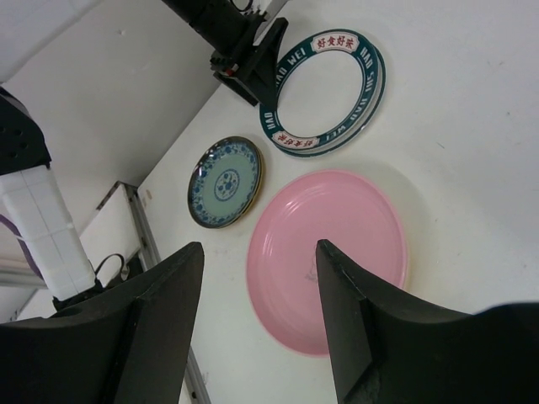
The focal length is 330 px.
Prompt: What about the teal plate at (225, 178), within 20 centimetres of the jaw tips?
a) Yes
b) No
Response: b

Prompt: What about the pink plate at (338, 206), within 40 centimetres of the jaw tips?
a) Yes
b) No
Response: a

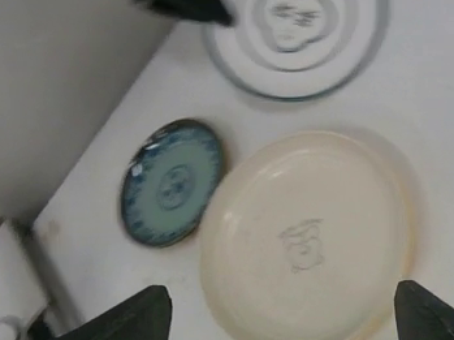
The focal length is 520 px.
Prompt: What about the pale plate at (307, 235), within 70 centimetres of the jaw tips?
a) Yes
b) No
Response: a

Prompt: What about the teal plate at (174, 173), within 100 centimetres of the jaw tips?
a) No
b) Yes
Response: b

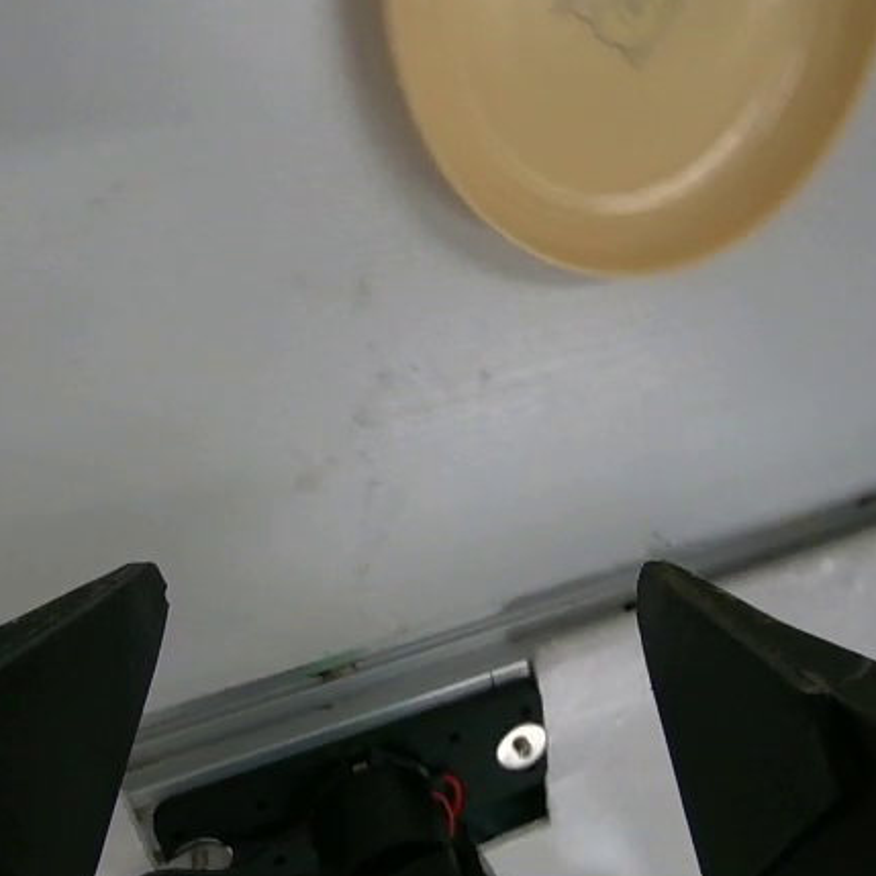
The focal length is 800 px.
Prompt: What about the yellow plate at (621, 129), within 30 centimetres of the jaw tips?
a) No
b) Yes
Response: b

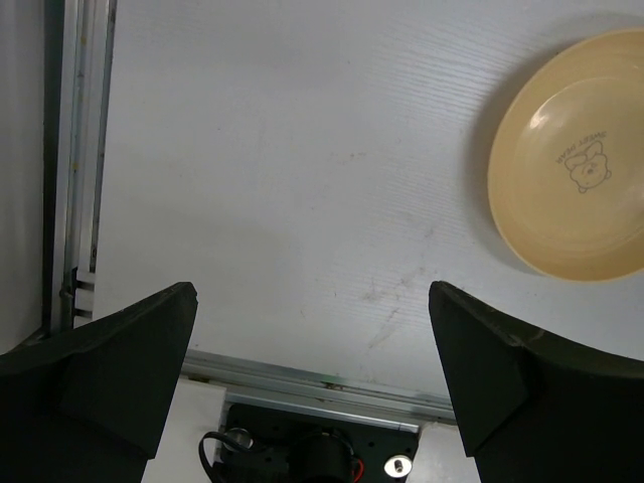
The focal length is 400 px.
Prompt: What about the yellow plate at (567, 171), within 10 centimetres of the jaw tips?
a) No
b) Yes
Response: a

